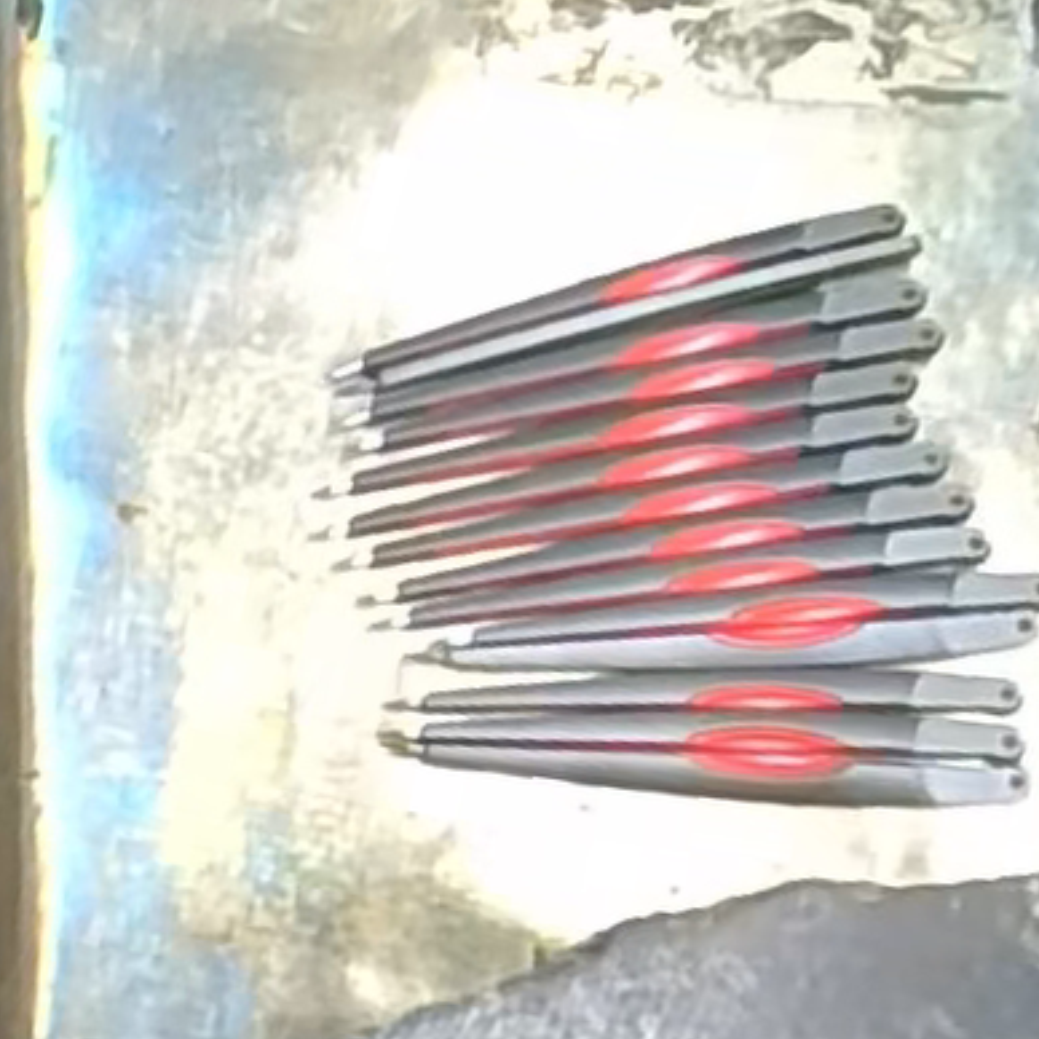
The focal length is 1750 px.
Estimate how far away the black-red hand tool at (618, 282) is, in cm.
32.0
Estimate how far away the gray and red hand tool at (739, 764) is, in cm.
30.0
